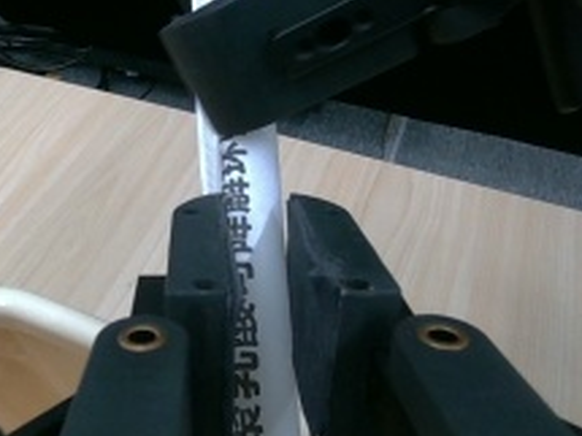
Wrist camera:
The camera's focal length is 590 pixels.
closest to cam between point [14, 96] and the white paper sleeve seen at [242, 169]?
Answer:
white paper sleeve seen at [242, 169]
